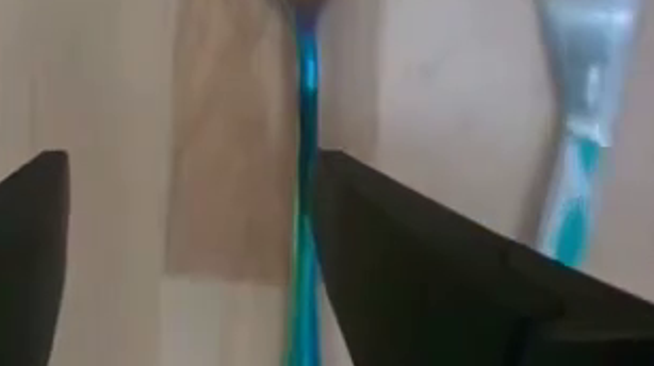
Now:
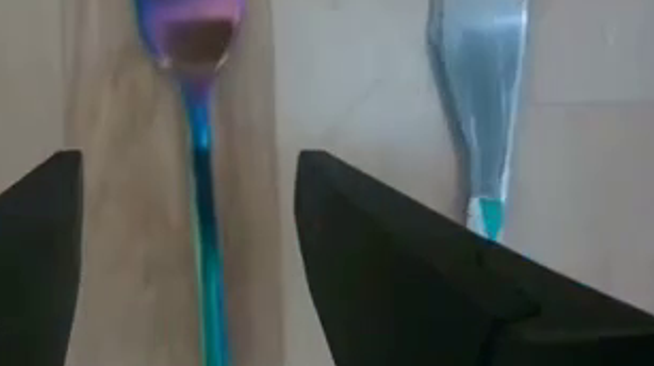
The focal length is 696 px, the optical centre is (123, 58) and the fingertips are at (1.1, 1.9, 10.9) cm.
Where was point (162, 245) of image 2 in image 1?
[260, 164]
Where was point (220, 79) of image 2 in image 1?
[329, 6]
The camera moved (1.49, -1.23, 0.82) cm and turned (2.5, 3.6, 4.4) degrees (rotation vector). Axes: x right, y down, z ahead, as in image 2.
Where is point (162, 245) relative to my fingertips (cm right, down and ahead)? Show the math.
Same point in image 1: (260, 164)
Lens distortion: small
Corrected for the turn = (260, 164) rotated by (-2.5, -3.6, -4.4) degrees = (225, 185)
Parallax in x = 225 − 162 = 63 px
Pixels from centre = 225 − 123 = 102 px
Depth = (focal length × move right − pixels from centre × move ahead) / parallax = (696 × 1.49 − 102 × 0.82) / 63 = (1037.04 − 83.64) / 63 = 953.4 / 63 = 15.1 cm
Right of the camera = (x − centre x) × depth / focal length = (162 − 123) × 15.1 / 696 = 0.8 cm
Down from the camera = (y − centre y) × depth / focal length = (245 − 58) × 15.1 / 696 = 4.1 cm
From the fingertips = (right, down, depth) − fingertips = (0.8, 4.1, 15.1) − (1.1, 1.9, 10.9) = (-0.3, 2.2, 4.2) cm
Between the fingers? no
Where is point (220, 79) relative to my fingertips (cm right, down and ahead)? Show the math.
Same point in image 1: (329, 6)
Lens distortion: small
Corrected for the turn = (329, 6) rotated by (-2.5, -3.6, -4.4) degrees = (278, 23)
Parallax in x = 278 − 220 = 58 px
Pixels from centre = 278 − 123 = 155 px
Depth = (focal length × move right − pixels from centre × move ahead) / parallax = (696 × 1.49 − 155 × 0.82) / 58 = (1037.04 − 127.1) / 58 = 909.94 / 58 = 15.7 cm
Right of the camera = (x − centre x) × depth / focal length = (220 − 123) × 15.7 / 696 = 2.2 cm
Down from the camera = (y − centre y) × depth / focal length = (79 − 58) × 15.7 / 696 = 0.5 cm
From the fingertips = (right, down, depth) − fingertips = (2.2, 0.5, 15.7) − (1.1, 1.9, 10.9) = (1.1, -1.4, 4.8) cm
Between the fingers? no
